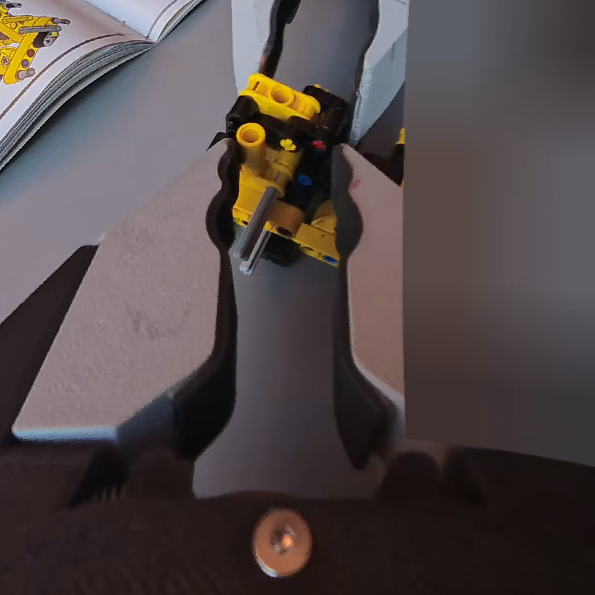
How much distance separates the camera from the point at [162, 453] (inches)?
2.6 inches, roughly.
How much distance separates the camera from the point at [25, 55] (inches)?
6.7 inches, roughly.
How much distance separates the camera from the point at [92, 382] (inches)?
2.9 inches, roughly.
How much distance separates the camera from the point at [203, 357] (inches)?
3.0 inches, roughly.
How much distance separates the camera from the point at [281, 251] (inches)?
6.7 inches, roughly.
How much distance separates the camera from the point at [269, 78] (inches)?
5.8 inches, roughly.
